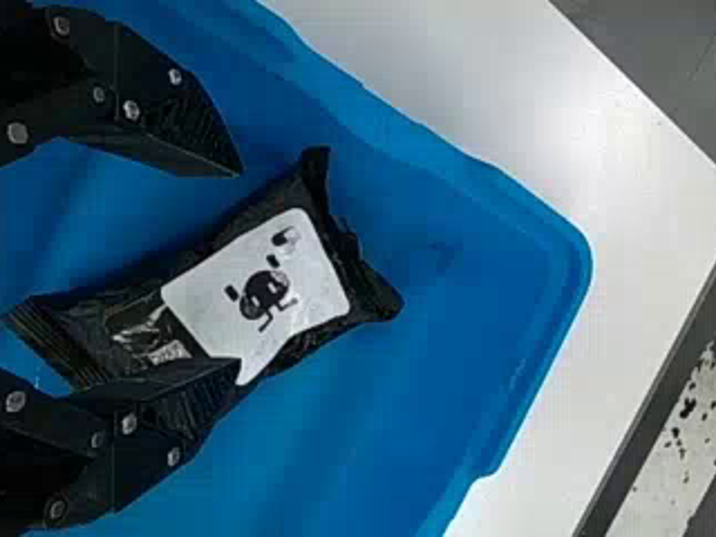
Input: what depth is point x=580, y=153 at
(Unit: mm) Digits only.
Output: 288
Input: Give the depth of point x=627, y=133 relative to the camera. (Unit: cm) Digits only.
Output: 29.7
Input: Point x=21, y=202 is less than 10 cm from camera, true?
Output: No
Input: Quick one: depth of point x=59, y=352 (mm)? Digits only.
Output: 198
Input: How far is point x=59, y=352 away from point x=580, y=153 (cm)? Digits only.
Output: 28.9
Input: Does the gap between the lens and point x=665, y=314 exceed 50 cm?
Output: No
